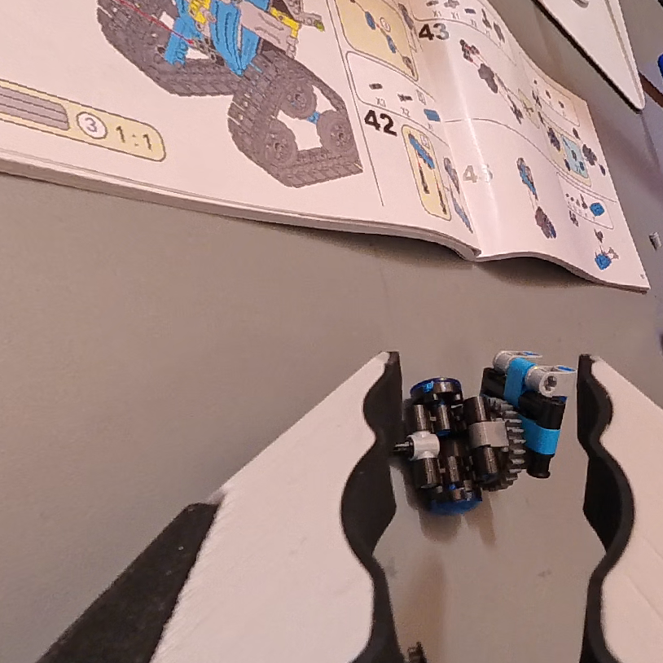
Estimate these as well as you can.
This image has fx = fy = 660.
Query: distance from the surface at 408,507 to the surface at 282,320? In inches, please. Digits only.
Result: 2.5
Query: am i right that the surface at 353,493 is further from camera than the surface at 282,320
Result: No.
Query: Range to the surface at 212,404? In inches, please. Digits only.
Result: 6.4
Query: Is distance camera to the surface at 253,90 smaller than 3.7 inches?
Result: No.
